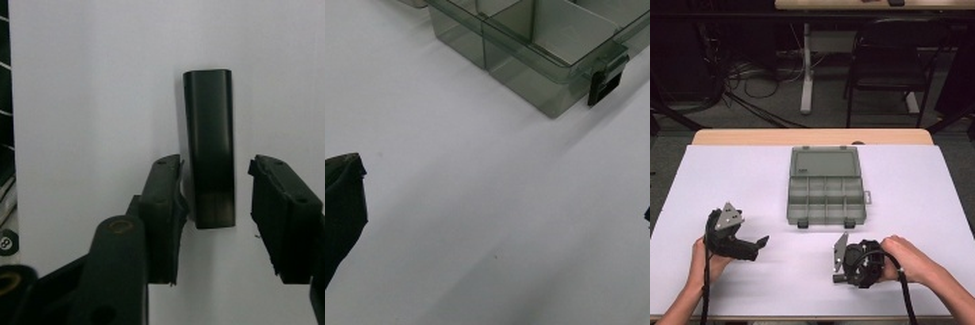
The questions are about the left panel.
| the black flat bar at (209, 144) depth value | 4 inches |
